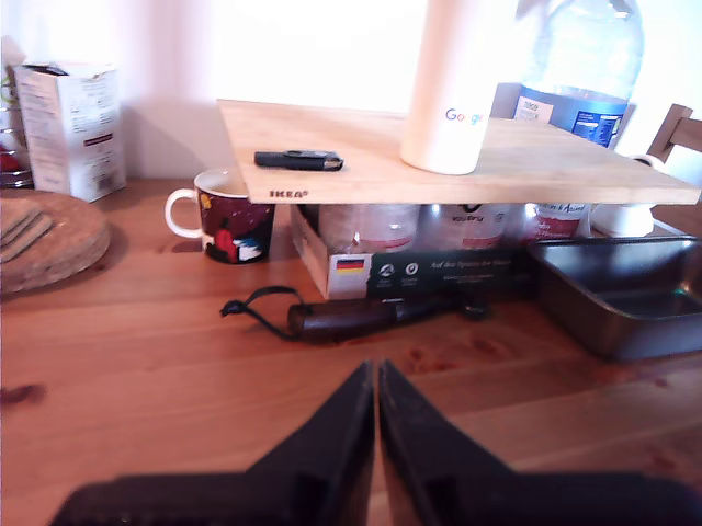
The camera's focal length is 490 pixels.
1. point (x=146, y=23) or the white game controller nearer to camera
I don't see the white game controller anywhere in the frame.
